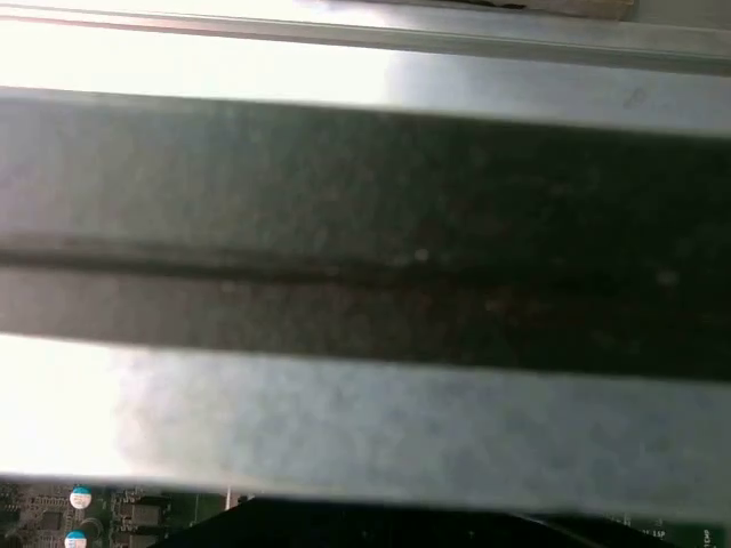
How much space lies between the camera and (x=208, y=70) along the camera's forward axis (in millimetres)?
200

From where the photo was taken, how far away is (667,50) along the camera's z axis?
0.204m

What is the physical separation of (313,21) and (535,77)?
10.3 centimetres

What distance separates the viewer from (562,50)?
203 mm

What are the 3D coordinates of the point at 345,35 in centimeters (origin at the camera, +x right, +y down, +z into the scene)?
(-0.8, -10.9, 20.3)

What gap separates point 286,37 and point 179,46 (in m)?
0.048

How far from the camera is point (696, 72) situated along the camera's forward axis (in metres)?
0.204

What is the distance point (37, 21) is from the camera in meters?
0.202

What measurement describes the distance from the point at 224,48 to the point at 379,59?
7.0 centimetres

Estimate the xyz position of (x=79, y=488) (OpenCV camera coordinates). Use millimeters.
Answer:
(-99, 73, 156)

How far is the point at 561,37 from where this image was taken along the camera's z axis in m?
0.203

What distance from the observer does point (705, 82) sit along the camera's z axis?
20.4 cm

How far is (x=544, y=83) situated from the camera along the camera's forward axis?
0.663ft

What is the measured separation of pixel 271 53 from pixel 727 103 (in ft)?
0.678

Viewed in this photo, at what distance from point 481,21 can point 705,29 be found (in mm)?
104

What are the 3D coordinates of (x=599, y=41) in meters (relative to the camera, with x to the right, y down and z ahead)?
(0.107, -0.108, 0.203)

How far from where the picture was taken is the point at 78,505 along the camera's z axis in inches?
6.13

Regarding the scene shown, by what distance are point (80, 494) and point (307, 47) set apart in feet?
0.652
